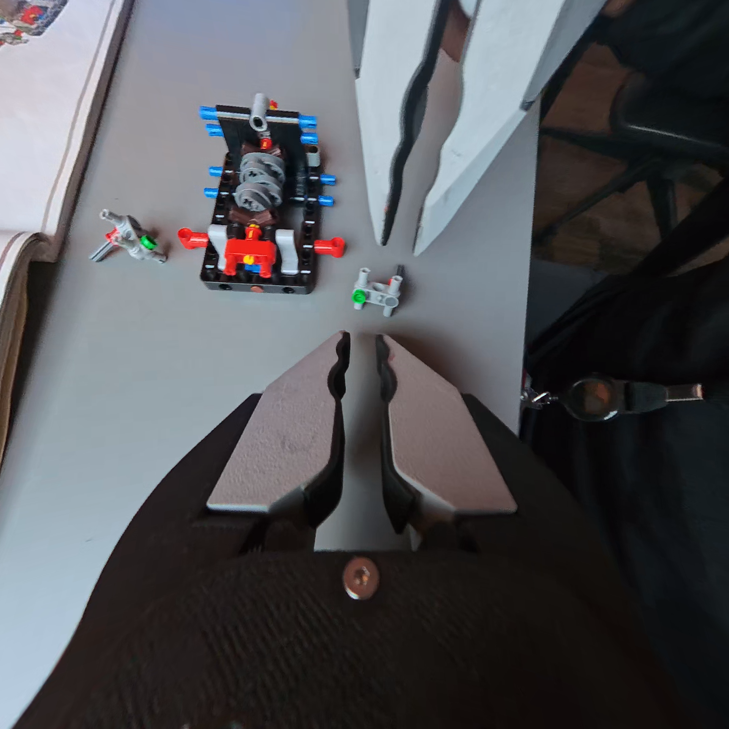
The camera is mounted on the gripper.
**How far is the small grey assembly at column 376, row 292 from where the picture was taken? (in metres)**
~0.154 meters.

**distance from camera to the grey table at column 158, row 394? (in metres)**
~0.148 meters.

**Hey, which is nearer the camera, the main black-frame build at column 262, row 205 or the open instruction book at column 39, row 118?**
The main black-frame build.

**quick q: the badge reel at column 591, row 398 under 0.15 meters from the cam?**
No.

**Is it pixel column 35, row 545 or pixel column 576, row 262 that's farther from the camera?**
Pixel column 576, row 262.

